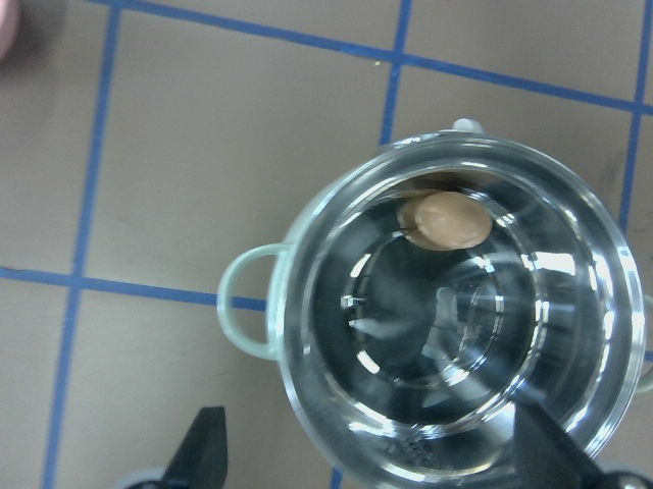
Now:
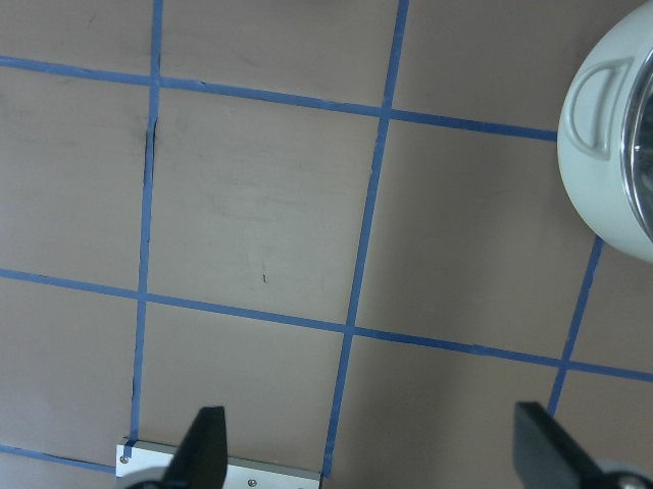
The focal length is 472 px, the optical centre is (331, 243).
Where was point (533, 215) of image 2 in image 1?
hidden
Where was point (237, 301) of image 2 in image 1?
out of view
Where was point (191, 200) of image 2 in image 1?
out of view
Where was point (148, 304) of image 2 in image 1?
out of view
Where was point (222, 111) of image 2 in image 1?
out of view
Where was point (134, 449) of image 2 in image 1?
out of view
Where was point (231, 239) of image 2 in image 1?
out of view
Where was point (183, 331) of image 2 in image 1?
out of view
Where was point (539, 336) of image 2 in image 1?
out of view
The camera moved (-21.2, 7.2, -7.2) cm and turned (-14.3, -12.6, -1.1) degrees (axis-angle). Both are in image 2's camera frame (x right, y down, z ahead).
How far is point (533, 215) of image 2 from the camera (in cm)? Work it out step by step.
Match in image 1: hidden, so can't triangulate
Estimated depth ≈ 48.3 cm
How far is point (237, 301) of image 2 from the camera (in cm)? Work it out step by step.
Match in image 1: out of view, so can't triangulate
Estimated depth ≈ 52.9 cm
